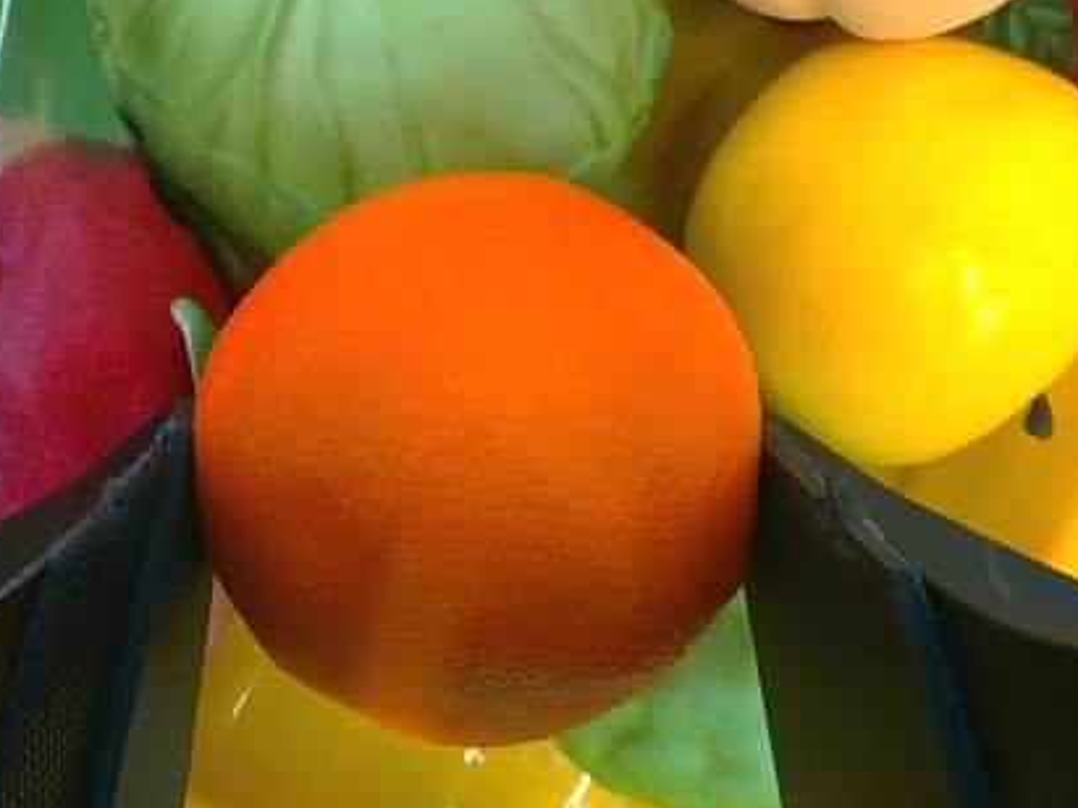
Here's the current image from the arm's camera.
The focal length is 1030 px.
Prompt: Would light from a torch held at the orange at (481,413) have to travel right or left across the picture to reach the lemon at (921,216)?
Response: right

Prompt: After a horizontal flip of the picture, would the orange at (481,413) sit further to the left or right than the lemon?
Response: right

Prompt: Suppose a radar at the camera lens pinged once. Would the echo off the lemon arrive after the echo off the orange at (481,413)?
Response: yes

